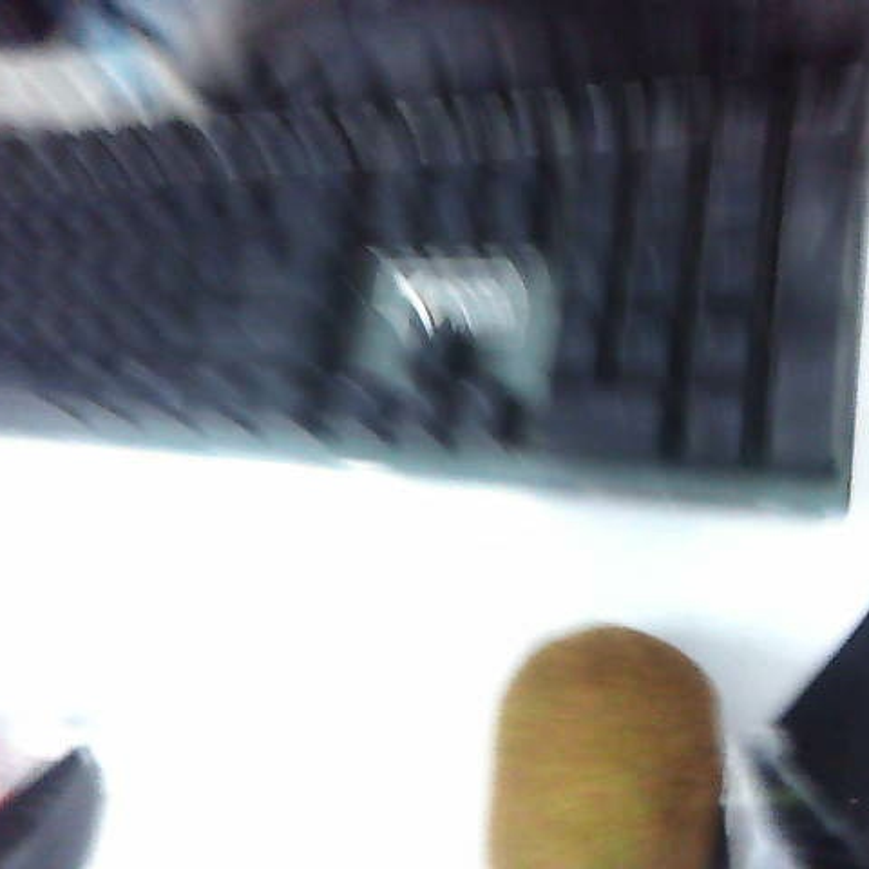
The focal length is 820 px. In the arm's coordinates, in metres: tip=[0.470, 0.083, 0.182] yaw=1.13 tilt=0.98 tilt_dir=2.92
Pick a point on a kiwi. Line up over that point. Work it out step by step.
Kiwi: at (605, 746)
Where the gripper would land: (578, 768)
Gap right in the image ≈ 0.005 m
Gap up in the image ≈ 0.005 m
Image right, in the arm's axes = (cos(yaw), sin(yaw)) = (cos(1.13), sin(1.13)) = (0.427, 0.904)
Image up, in the arm's axes = (-sin(yaw), cos(yaw)) = (-0.904, 0.427)
Move = gap right × image right + gap up × image up = 0.005 × (0.427, 0.904) + 0.005 × (-0.904, 0.427) = (-0.002, 0.007) m
Goal = tip + move = (0.470, 0.083) + (-0.002, 0.007) = (0.468, 0.090) m
Length of the move = √((-0.002)² + 0.007²) = 0.007 m
Lined up before moving (within 0.02 m)? 0.007 < 0.02, so yes
